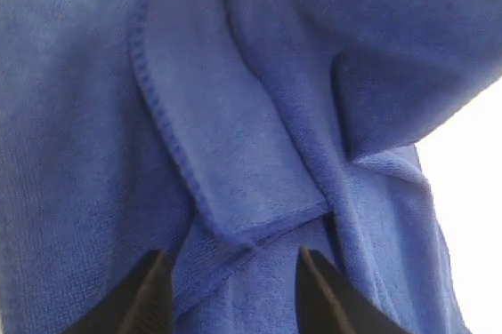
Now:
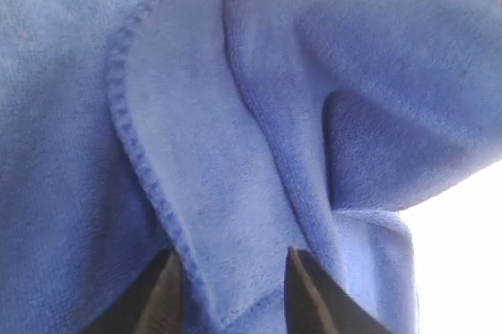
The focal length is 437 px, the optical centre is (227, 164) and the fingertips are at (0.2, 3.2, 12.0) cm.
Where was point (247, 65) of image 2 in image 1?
[247, 33]
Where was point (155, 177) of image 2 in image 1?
[172, 129]
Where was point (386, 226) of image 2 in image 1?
[403, 178]
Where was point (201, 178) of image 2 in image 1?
[212, 127]
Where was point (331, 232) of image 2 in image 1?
[336, 173]
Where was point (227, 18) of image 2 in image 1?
out of view
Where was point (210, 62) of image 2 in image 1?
[214, 33]
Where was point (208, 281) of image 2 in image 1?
[221, 203]
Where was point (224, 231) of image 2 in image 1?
[235, 167]
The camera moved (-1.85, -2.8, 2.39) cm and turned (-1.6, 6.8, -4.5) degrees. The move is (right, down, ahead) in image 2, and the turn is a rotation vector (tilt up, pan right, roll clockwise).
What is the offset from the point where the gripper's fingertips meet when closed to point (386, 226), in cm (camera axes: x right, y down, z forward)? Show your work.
In image 1: (403, 178)
Lens distortion: small
Corrected for the turn = (403, 178) rotated by (1.6, -6.8, 4.5) degrees = (344, 177)
Disparity in y = 177 - 226 = -49 px
Pixels from centre = 177 - 164 = 13 px
Depth = (focal length · move down - pixels from centre · move ahead) / disparity = (437 · (-2.8) - 13 · 2.39) / (-49) = (-1223.6 - 31.07) / (-49) = -1254.67 / (-49) = 25.6 cm
Right of the camera = (x - centre x) · depth / focal length = (386 - 227) · 25.6 / 437 = 9.3 cm
Down from the camera = (y - centre y) · depth / focal length = (226 - 164) · 25.6 / 437 = 3.6 cm
From the fingertips = (right, down, depth) - fingertips = (9.3, 3.6, 25.6) - (0.2, 3.2, 12.0) = (9.1, 0.4, 13.6) cm
Would the fingertips close on that exact spot? no
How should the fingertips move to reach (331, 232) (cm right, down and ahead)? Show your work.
In image 1: (336, 173)
Lens distortion: small
Corrected for the turn = (336, 173) rotated by (1.6, -6.8, 4.5) degrees = (282, 167)
Disparity in y = 167 - 232 = -65 px
Pixels from centre = 167 - 164 = 3 px
Depth = (focal length · move down - pixels from centre · move ahead) / disparity = (437 · (-2.8) - 3 · 2.39) / (-65) = (-1223.6 - 7.17) / (-65) = -1230.77 / (-65) = 18.9 cm
Right of the camera = (x - centre x) · depth / focal length = (331 - 227) · 18.9 / 437 = 4.5 cm
Down from the camera = (y - centre y) · depth / focal length = (232 - 164) · 18.9 / 437 = 2.9 cm
From the fingertips = (right, down, depth) - fingertips = (4.5, 2.9, 18.9) - (0.2, 3.2, 12.0) = (4.3, -0.3, 6.9) cm
Would the fingertips close on that exact spot? no
